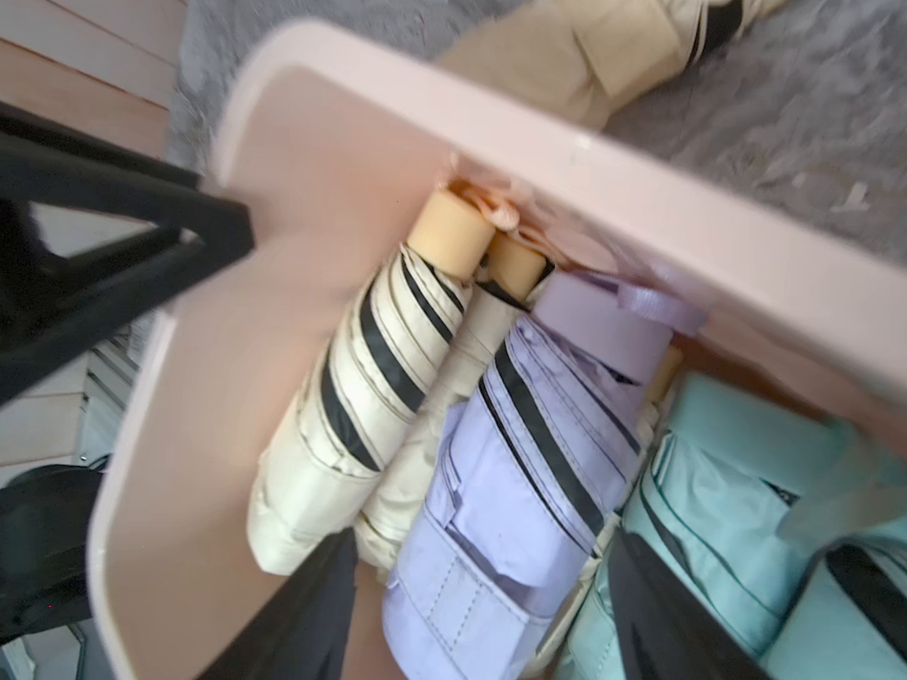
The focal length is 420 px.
Prompt: The lavender umbrella at 527,413 is the target. Which way does the striped cream umbrella at 364,387 have to move in the image to reach it, right or left?
Response: right

Prompt: Would advancing the gripper 10 centimeters along its pointing direction carry the fingertips beyond the point level with the lavender umbrella at 527,413? (yes/no)
Response: yes

